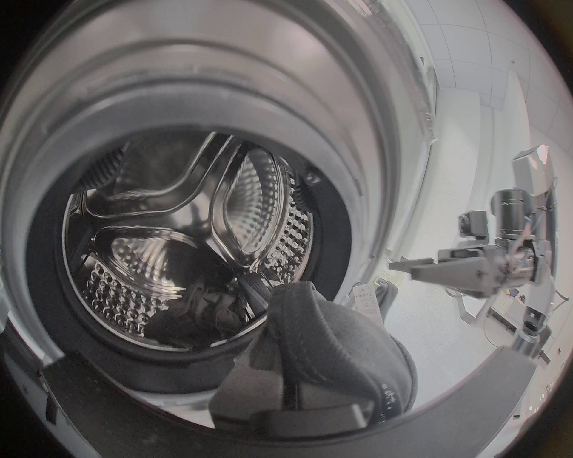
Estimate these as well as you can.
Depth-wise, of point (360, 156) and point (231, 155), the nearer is point (360, 156).
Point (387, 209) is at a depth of 0.171 meters.
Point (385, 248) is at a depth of 0.221 meters.
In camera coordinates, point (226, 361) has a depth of 0.189 meters.
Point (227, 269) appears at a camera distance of 0.424 meters.
